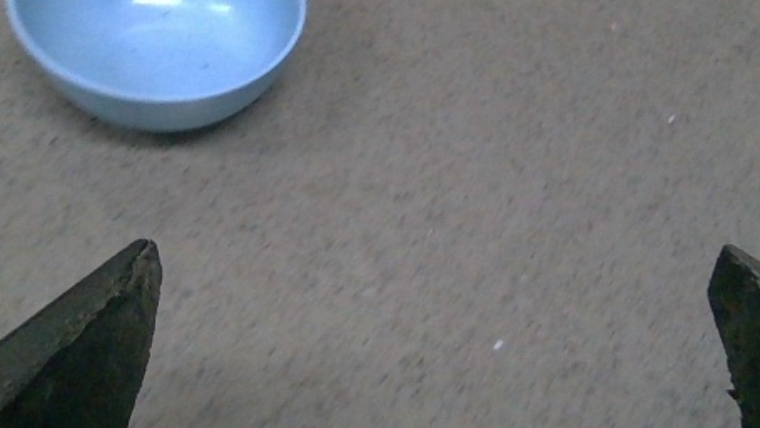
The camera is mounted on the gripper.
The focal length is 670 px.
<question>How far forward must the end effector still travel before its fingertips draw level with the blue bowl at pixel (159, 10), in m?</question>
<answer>0.280 meters</answer>
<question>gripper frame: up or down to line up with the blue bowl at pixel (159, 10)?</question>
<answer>down</answer>
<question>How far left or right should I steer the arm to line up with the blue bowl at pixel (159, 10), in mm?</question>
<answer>126 millimeters left</answer>
